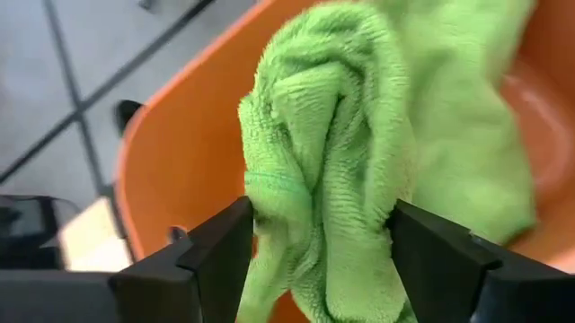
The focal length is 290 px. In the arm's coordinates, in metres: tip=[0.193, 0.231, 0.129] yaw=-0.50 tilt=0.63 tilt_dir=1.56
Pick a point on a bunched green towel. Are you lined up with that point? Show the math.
Bunched green towel: at (332, 161)
Where the gripper would land if it went straight down: (316, 215)
Gap right in the image ≈ 0.007 m
Gap up in the image ≈ 0.019 m
Image right, in the arm's axes = (cos(yaw), sin(yaw)) = (cos(-0.50), sin(-0.50)) = (0.878, -0.479)
Image up, in the arm's axes = (-sin(yaw), cos(yaw)) = (0.479, 0.878)
Move = gap right × image right + gap up × image up = 0.007 × (0.878, -0.479) + 0.019 × (0.479, 0.878) = (0.015, 0.013) m
Goal = tip + move = (0.193, 0.231) + (0.015, 0.013) = (0.208, 0.244) m
Distance to move = √(0.015² + 0.013²) = 0.01985 m
Lined up (within 0.02 m)? 0.01985 < 0.02, so yes
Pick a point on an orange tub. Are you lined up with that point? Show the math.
Orange tub: at (171, 152)
Where the gripper would land if it went straight down: (316, 215)
Gap right in the image ≈ -0.121 m
Gap up in the image ≈ 0.046 m
Image right, in the arm's axes = (cos(yaw), sin(yaw)) = (cos(-0.50), sin(-0.50)) = (0.878, -0.479)
Image up, in the arm's axes = (-sin(yaw), cos(yaw)) = (0.479, 0.878)
Move = gap right × image right + gap up × image up = -0.121 × (0.878, -0.479) + 0.046 × (0.479, 0.878) = (-0.084, 0.098) m
Goal = tip + move = (0.193, 0.231) + (-0.084, 0.098) = (0.109, 0.329) m
Distance to move = √((-0.084)² + 0.098²) = 0.129 m
Lined up (within 0.02 m)? 0.129 ≥ 0.02, so no
